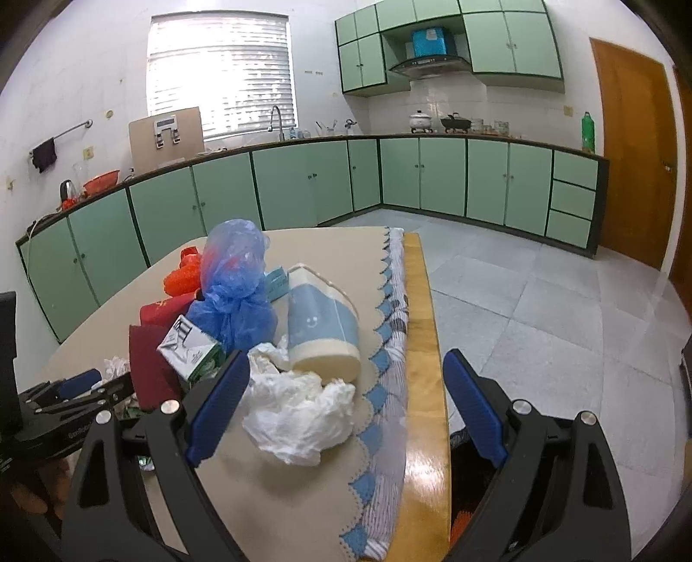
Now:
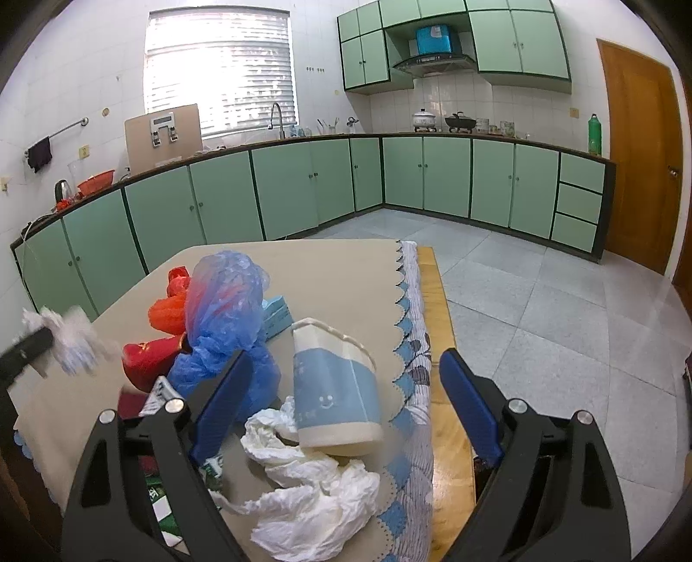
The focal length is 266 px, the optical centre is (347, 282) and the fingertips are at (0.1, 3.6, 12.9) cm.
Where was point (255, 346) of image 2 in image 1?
[256, 292]
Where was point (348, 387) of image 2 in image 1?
[330, 315]
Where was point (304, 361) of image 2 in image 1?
[296, 294]
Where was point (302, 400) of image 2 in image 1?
[293, 325]
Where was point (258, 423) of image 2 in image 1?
[257, 352]
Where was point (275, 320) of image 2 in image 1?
[275, 286]
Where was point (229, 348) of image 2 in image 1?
[236, 293]
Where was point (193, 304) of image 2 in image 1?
[207, 261]
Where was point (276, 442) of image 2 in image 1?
[271, 369]
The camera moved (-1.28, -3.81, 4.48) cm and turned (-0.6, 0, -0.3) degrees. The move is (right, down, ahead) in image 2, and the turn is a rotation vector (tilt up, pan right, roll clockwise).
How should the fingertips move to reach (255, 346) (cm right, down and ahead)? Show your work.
In image 1: (256, 292)
Lens distortion: too large to triangulate
Estimated depth: about 17.4 cm
Right of the camera: about -6.5 cm
Down from the camera: about 4.5 cm
Offset = (right, down, depth) - fingertips = (-6.5, 4.5, 17.4) - (0.1, 3.6, 12.9) = (-6.6, 0.9, 4.5) cm
Between the fingers? no
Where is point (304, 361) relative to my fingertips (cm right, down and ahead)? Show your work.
In image 1: (296, 294)
Lens distortion: small
Without the rotation = (296, 294) rotated by (0.6, 0, 0.3) degrees = (296, 291)
Shift in y = 291 - 361 = -70 px
Pixels from centre = 291 - 282 = 9 px
Depth = (focal length * move down - pixels from centre * move ahead) / shift = (266 * (-3.81) - 9 * 4.48) / (-70) = (-1013.46 - 40.32) / (-70) = -1053.78 / (-70) = 15.1 cm
Right of the camera: about -2.5 cm
Down from the camera: about 4.7 cm
Offset = (right, down, depth) - fingertips = (-2.5, 4.7, 15.1) - (0.1, 3.6, 12.9) = (-2.6, 1.1, 2.2) cm
Between the fingers? no
